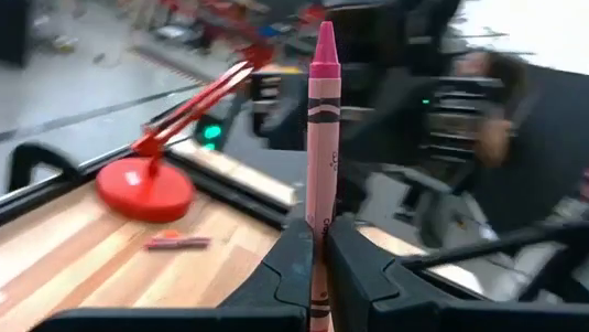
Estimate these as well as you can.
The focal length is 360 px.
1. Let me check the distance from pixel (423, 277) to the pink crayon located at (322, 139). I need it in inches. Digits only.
25.1
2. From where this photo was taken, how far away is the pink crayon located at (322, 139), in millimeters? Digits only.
95
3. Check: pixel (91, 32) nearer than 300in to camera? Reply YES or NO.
YES
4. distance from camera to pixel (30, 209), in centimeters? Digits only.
43.7
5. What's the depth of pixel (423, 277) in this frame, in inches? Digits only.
25.7
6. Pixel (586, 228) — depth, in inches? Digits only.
21.3
